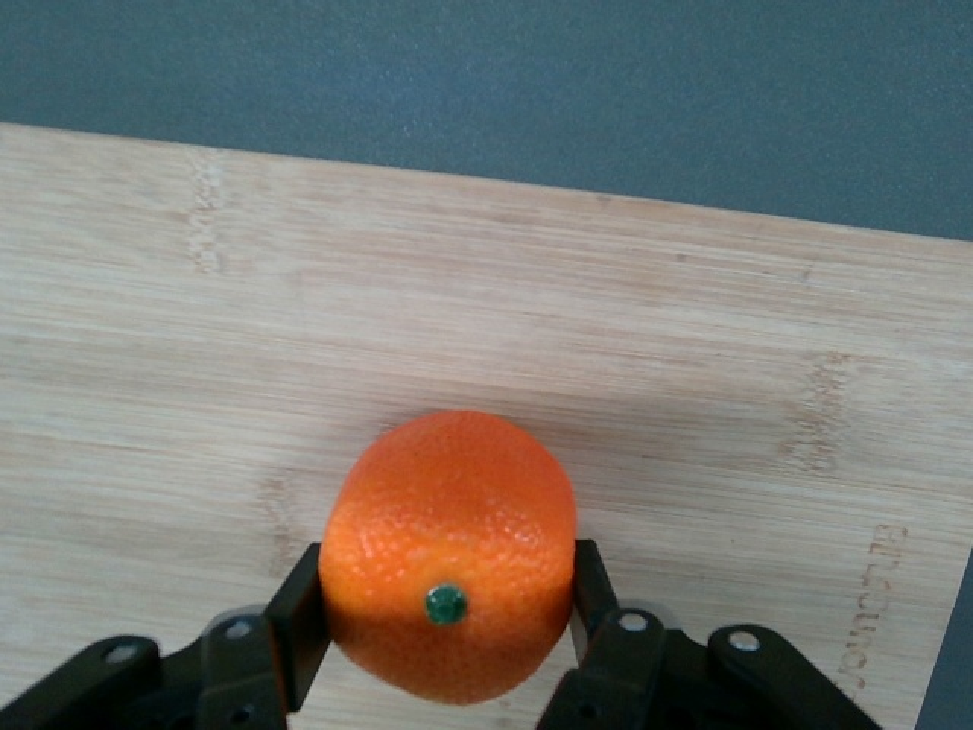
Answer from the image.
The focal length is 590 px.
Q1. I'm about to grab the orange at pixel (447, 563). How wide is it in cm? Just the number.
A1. 5.8

